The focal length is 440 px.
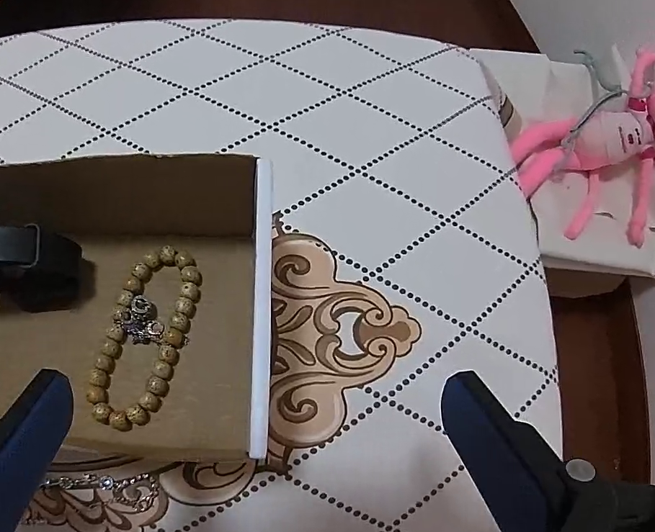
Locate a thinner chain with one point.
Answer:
[101,481]

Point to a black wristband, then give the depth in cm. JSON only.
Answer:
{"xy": [11, 258], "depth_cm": 16.5}

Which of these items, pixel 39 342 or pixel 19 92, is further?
pixel 19 92

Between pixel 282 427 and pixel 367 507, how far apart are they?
0.060 metres

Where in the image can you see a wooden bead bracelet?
(144, 341)

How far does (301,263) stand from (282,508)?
128 mm

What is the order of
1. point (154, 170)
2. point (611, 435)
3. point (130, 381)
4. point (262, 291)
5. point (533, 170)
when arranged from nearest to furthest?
point (262, 291) → point (154, 170) → point (130, 381) → point (533, 170) → point (611, 435)

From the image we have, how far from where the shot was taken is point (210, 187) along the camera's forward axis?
19.4 centimetres

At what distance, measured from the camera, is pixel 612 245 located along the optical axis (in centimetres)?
59.7

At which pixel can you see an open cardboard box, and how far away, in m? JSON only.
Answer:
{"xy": [259, 305], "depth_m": 0.154}

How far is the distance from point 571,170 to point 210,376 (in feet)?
2.240

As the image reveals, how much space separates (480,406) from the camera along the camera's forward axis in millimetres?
94

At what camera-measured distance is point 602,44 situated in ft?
2.348

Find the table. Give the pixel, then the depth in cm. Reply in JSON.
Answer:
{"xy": [187, 75], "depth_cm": 28.2}

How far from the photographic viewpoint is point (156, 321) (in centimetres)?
21.2

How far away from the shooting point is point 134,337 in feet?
0.678

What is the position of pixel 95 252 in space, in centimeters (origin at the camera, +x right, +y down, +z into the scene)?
(-12.7, -0.7, 22.0)

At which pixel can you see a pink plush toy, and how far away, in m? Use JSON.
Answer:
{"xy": [612, 140], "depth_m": 0.597}

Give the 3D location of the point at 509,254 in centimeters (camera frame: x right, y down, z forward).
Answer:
(11.5, -0.6, 26.4)

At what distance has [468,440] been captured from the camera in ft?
0.321

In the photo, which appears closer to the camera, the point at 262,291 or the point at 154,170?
the point at 262,291

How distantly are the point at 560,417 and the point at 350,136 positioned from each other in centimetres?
21.9

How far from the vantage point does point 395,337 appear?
0.233 m
